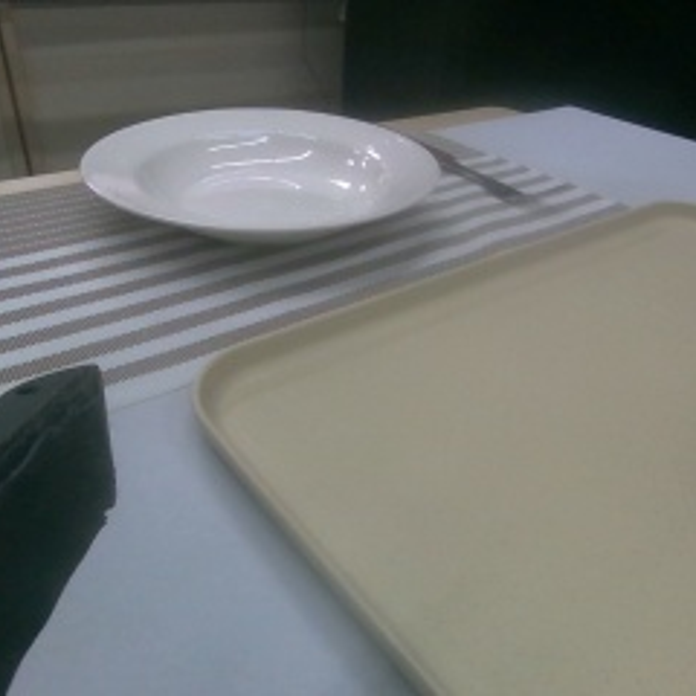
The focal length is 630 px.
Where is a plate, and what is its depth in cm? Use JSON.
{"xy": [245, 175], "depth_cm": 43.1}
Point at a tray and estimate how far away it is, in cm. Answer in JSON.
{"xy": [459, 427], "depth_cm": 23.9}
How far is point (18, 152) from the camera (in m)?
1.38
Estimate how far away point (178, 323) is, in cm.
29.1
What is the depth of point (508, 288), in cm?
33.1
